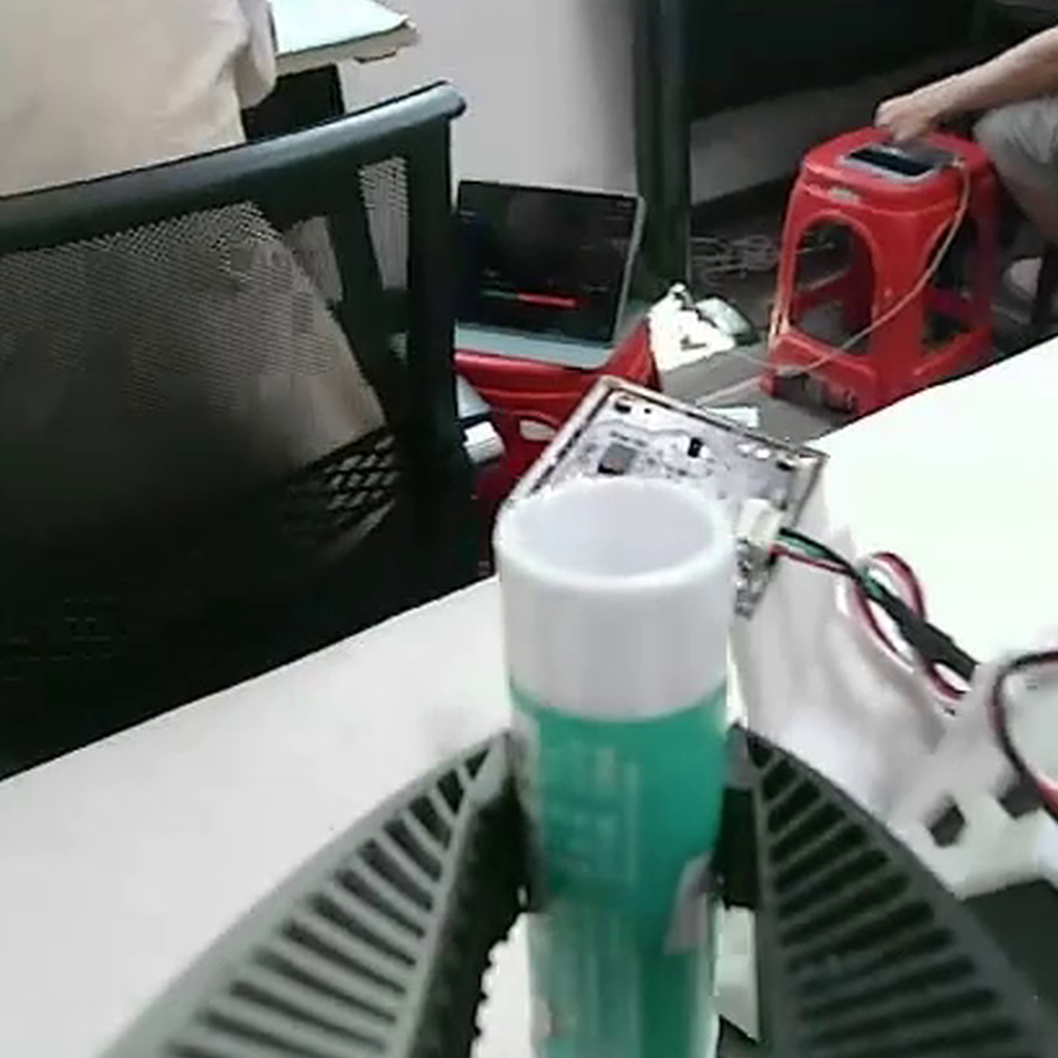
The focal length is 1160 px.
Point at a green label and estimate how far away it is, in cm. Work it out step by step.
Position in the image: (619, 798)
Endpoints: (534, 897), (710, 891)
Apparent size = sqrt((710 - 534)**2 + (897 - 891)**2) = 176 px
Actual size ~ 1.9 cm
Depth = focal length * actual size / apparent size = 1160 * 1.9 / 176 = 12.5 cm
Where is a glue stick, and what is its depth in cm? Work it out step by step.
Position in the image: (614, 865)
Endpoints: (528, 820), (717, 820)
Apparent size = 717 - 528 = 189 px
Actual size ~ 1.9 cm
Depth = focal length * actual size / apparent size = 1160 * 1.9 / 189 = 11.7 cm
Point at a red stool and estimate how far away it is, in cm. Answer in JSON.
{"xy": [914, 332], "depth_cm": 200.2}
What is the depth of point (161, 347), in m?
0.767
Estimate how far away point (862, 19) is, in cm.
247.6
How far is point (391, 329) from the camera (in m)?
0.837
